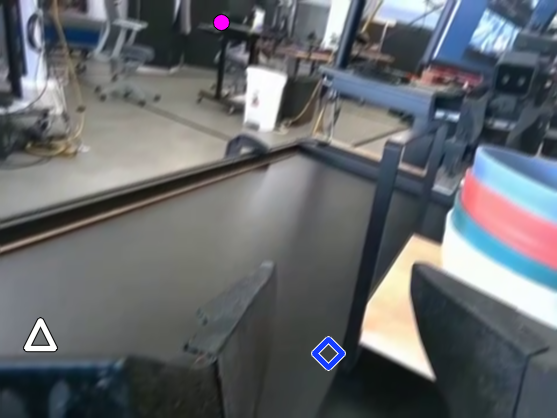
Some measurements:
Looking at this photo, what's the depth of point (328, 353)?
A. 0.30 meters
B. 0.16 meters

A

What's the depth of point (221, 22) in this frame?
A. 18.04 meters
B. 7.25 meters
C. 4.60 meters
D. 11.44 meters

C

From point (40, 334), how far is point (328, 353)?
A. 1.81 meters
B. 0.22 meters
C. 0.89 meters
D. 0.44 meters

B

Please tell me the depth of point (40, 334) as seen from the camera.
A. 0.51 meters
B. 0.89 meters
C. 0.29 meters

C

